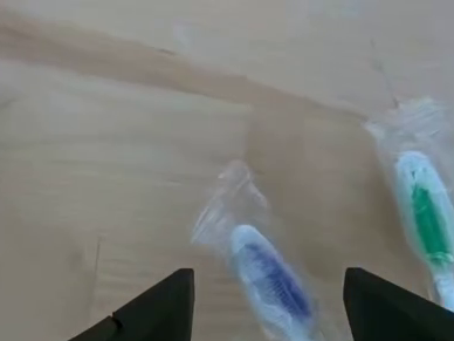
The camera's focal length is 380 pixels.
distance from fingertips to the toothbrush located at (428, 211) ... 4.9 cm
